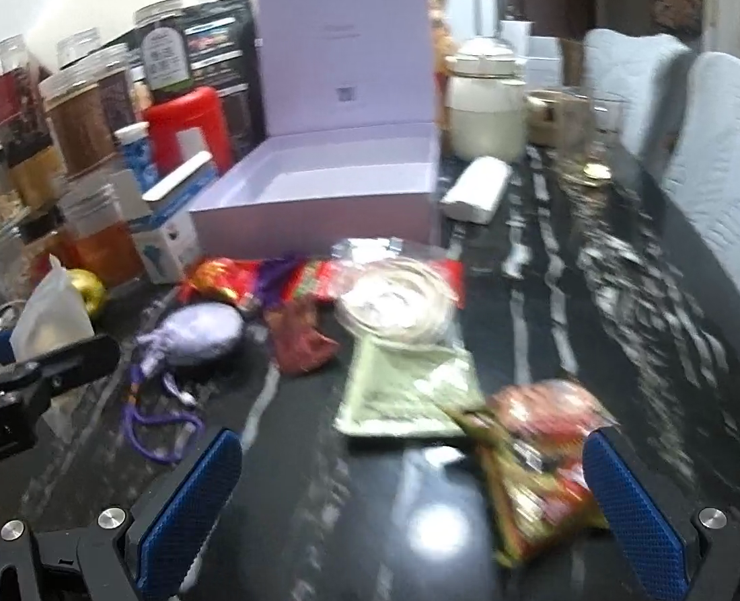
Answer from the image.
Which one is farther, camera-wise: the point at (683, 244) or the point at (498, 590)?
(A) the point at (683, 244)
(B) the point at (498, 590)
A
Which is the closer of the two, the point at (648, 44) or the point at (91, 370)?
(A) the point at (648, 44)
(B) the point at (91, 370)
B
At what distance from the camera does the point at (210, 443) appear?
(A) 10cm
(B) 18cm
A
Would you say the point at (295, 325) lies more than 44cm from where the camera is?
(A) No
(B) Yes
A
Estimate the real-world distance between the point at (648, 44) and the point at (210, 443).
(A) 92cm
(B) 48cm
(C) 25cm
A
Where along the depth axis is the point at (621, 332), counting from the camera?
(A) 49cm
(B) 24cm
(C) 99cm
B
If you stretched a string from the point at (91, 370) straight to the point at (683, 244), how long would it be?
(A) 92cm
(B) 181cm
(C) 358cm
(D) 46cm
D
